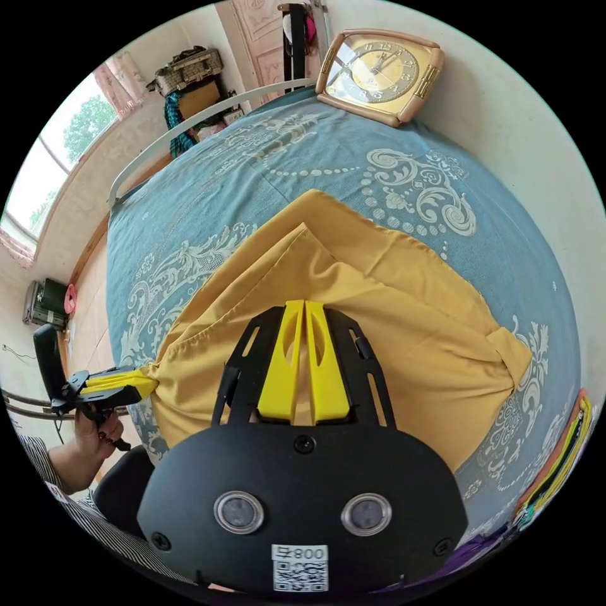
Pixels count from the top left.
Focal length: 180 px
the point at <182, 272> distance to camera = 29.2cm
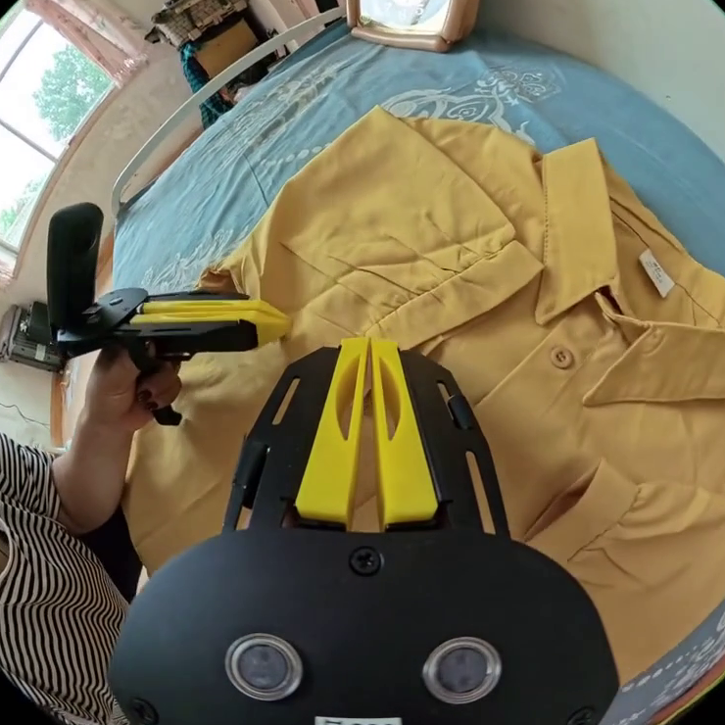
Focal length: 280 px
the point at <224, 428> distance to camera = 32.1cm
